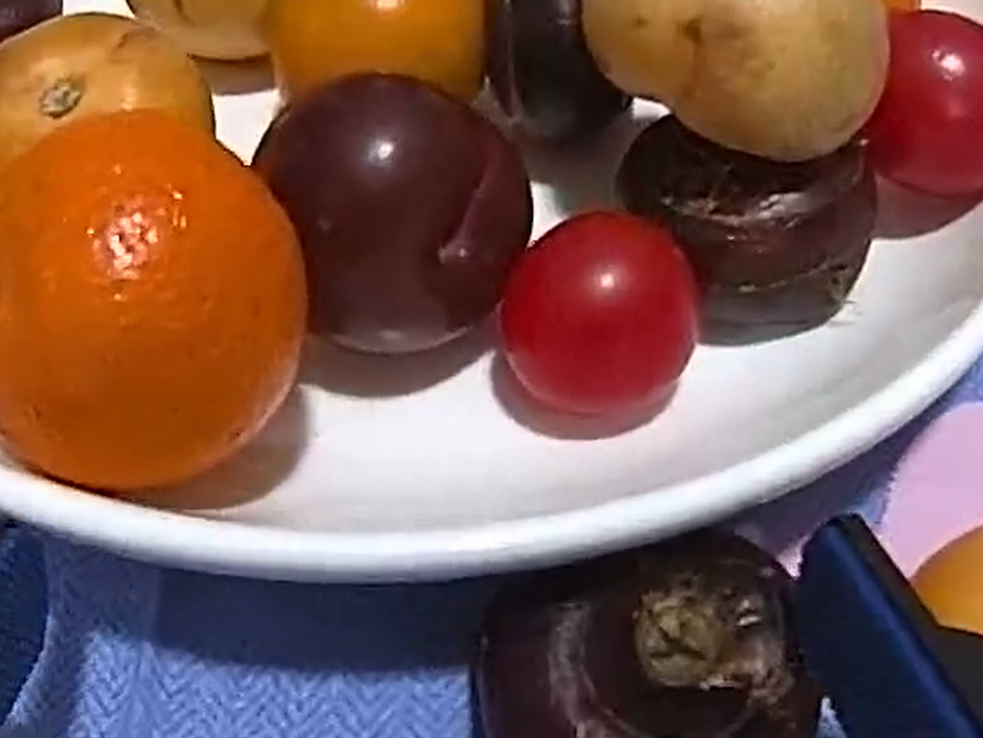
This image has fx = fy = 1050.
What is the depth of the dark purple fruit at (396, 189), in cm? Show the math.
Actual size ≈ 3.7 cm
Edge pixels: (357, 76), (449, 338)
Apparent size = √((449 − 357)² + (338 − 76)²) = 278 px
Depth = focal length × actual size ÷ apparent size = 1050 × 3.7 ÷ 278 = 14.0 cm
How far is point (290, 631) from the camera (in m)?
0.136
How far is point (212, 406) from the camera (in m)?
0.114
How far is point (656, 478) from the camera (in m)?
0.128
